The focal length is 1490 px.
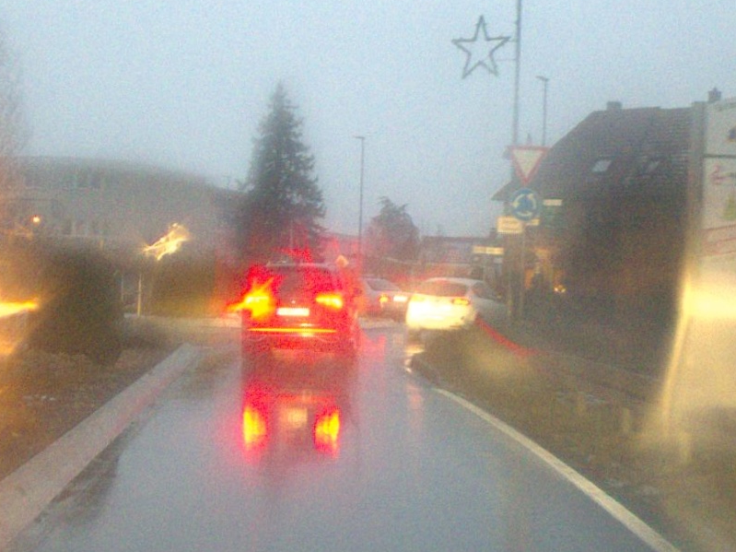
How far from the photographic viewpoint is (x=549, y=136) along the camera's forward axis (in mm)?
27598

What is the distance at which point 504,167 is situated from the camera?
90.9 feet

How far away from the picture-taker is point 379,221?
77.1 meters

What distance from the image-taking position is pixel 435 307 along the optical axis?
3550cm

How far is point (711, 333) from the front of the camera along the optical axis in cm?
1273

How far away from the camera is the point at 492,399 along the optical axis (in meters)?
18.8

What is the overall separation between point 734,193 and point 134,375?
9.76 meters

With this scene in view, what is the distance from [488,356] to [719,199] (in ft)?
41.7

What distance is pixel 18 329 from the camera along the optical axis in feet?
39.4

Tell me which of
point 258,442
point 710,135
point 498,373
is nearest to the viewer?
point 710,135

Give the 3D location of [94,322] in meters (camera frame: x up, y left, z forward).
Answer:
(-0.58, 3.55, 19.43)

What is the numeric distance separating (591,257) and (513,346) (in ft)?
7.01

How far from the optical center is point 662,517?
9.17m

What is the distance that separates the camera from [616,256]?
90.4 ft

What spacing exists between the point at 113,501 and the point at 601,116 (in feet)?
40.0

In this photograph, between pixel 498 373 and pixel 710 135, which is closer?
pixel 710 135

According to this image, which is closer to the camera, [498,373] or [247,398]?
[498,373]

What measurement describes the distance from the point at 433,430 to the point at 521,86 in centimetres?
632

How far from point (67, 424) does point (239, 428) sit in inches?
429

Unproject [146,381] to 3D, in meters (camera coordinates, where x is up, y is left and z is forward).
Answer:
(-1.25, 2.78, 18.75)

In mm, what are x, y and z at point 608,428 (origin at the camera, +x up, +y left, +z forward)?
(-1506, -2480, 15261)

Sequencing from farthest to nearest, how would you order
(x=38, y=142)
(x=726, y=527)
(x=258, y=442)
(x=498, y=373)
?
(x=258, y=442), (x=498, y=373), (x=38, y=142), (x=726, y=527)
